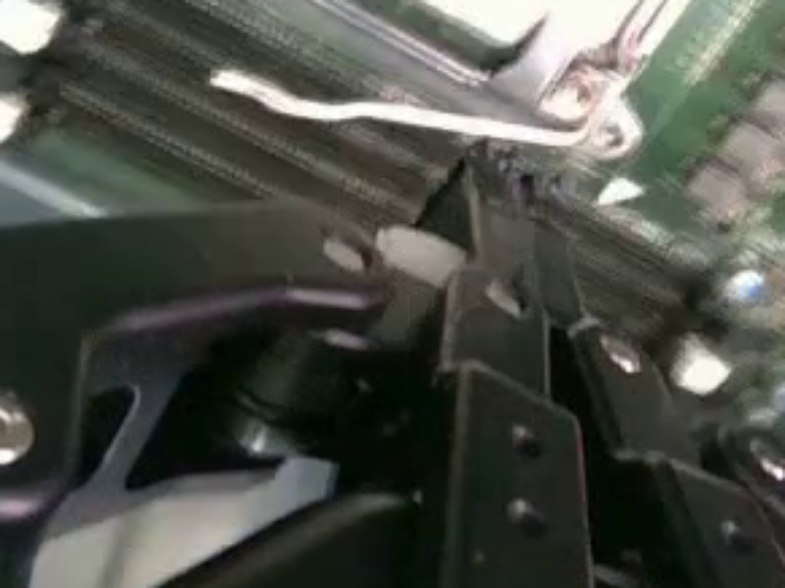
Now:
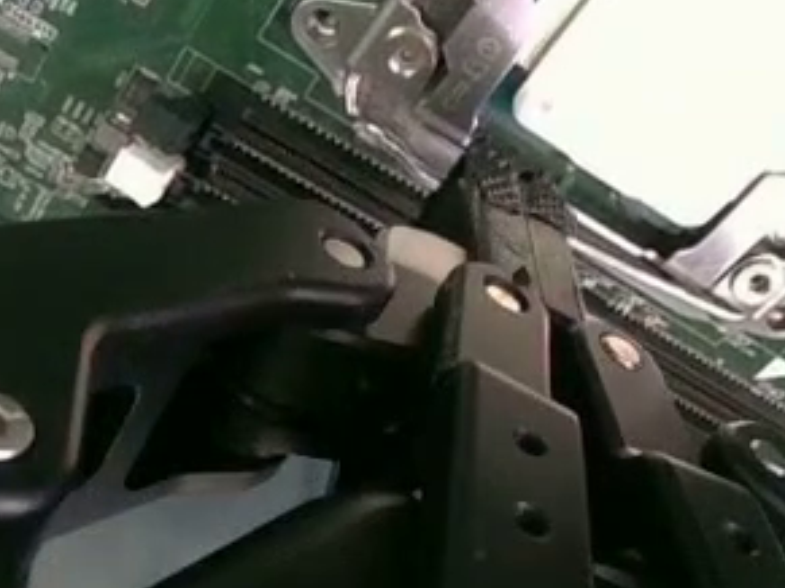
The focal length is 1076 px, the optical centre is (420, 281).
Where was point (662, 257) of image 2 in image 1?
[490, 77]
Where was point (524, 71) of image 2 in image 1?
out of view
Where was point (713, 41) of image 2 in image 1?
out of view
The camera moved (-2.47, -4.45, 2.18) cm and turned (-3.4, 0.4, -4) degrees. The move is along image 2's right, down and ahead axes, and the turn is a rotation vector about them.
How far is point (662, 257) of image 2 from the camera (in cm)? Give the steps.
In image 1: (490, 77)
Lens distortion: small
With the camera's turn undone = (490, 77) rotated by (3.4, -0.4, 4) degrees = (500, 15)
Disparity in y = 15 − 257 = -242 px
Pixels from centre = 15 − 281 = -266 px
Depth = (focal length × move down − pixels from centre × move ahead) / disparity = (1076 × (-4.45) − (-266) × 2.18) / (-242) = (-4788.2 − (-579.88)) / (-242) = -4208.32 / (-242) = 17.4 cm
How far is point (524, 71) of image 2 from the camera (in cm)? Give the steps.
In image 1: out of view, so can't triangulate
Estimated depth ≈ 15.7 cm
